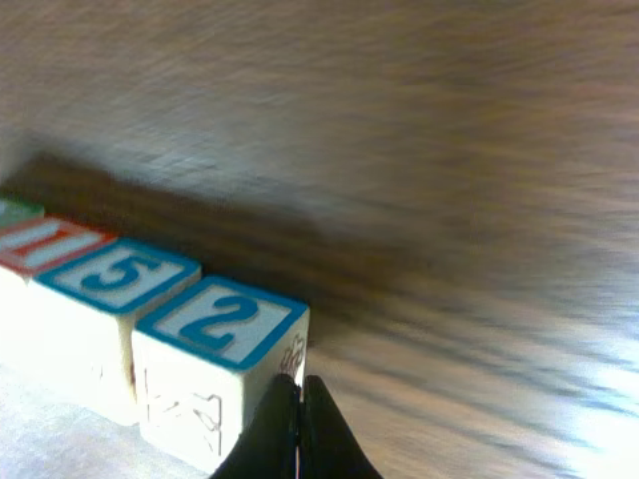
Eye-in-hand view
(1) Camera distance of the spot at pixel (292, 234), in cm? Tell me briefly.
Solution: The distance between the lens and the spot at pixel (292, 234) is 10.1 centimeters.
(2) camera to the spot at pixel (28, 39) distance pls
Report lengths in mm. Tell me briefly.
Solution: Seen from the camera, the spot at pixel (28, 39) lies at a depth of 114 millimeters.
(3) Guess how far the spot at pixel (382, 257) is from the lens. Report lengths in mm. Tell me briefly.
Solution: From where the picture was taken, the spot at pixel (382, 257) is about 94 millimeters away.
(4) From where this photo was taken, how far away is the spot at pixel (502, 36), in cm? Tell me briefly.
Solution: From the lens, the spot at pixel (502, 36) is about 7.3 centimeters away.
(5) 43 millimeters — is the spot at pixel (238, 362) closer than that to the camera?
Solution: No.
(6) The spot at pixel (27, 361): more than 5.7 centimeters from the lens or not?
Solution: Yes.
